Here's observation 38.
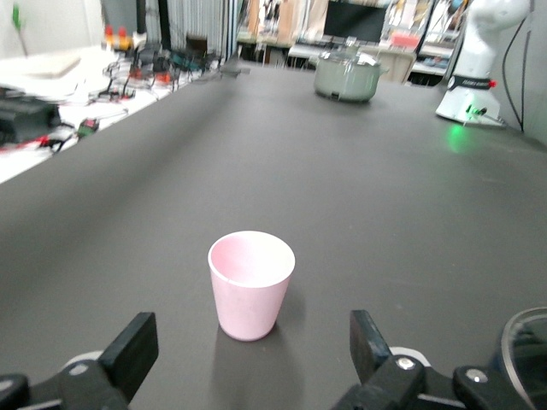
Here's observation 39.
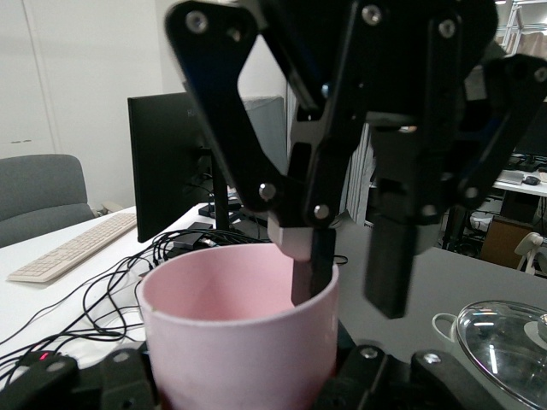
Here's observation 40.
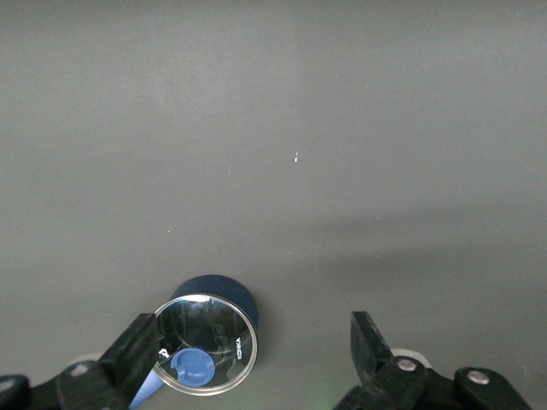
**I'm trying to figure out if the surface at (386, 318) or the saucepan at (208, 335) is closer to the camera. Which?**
The saucepan at (208, 335).

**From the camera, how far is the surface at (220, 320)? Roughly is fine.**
485 mm.

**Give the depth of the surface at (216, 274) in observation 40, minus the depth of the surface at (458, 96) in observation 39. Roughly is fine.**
438 mm.

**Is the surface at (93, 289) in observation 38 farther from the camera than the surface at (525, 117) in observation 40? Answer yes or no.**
No.

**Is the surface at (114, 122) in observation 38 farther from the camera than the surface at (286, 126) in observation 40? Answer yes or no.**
Yes.

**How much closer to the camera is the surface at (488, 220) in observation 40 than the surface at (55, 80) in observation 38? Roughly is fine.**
553 mm.

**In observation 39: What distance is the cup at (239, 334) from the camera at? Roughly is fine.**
88 mm.

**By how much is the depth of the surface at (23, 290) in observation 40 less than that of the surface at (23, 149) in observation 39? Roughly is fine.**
1336 mm.

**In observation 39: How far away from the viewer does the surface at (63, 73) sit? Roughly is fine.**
1970 mm.

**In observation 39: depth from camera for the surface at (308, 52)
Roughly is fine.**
107 mm.

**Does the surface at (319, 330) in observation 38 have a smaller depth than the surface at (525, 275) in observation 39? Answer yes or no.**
Yes.

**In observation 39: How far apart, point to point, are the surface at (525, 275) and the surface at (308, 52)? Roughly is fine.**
1098 mm.

